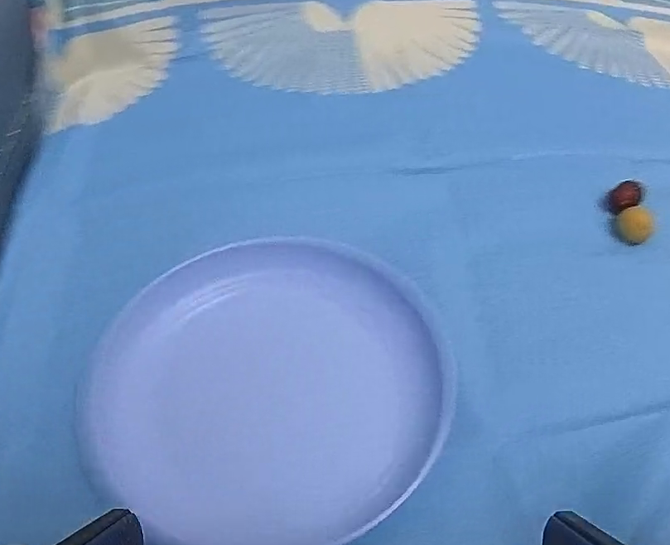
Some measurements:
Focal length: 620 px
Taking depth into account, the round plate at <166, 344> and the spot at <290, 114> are 24 cm apart.
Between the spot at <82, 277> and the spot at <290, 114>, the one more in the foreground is the spot at <82, 277>.
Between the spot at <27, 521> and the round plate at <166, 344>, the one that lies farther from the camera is the round plate at <166, 344>.
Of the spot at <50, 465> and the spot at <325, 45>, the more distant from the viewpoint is the spot at <325, 45>.
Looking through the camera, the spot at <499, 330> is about 36 cm away.
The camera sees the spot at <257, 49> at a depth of 57 cm.
